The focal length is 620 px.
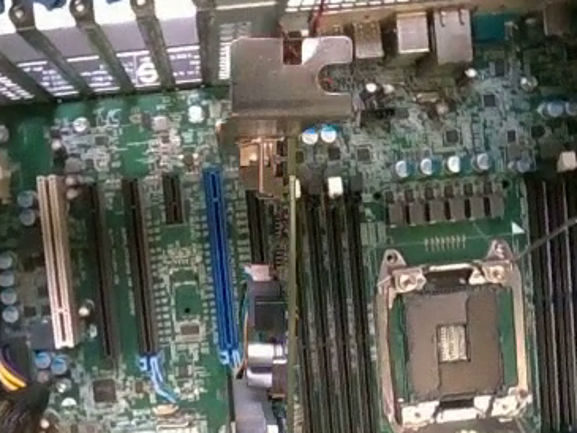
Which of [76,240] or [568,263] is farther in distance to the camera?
[568,263]

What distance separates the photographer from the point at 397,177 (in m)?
0.33

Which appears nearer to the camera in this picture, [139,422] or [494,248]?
[139,422]

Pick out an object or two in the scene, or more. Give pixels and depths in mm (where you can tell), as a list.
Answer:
- empty processor socket [452,340]: 328 mm
- gpu [260,354]

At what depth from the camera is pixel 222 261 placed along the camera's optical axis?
31.0 cm

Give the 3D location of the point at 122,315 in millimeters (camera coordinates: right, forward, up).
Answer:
(-85, 310, -51)

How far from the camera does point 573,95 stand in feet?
1.12

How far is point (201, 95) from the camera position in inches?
12.53

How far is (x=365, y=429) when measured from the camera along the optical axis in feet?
1.05

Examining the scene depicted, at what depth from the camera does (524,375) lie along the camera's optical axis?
1.091 ft

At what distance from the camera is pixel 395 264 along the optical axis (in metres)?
0.33

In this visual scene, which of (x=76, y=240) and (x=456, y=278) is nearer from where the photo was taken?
(x=76, y=240)

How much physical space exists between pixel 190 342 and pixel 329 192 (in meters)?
0.10

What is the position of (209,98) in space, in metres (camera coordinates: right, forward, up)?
(-0.041, 0.319, 0.059)

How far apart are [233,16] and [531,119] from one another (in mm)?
186

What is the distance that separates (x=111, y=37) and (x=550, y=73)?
227mm

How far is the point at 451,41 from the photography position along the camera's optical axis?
302mm

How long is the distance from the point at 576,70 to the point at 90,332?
282mm
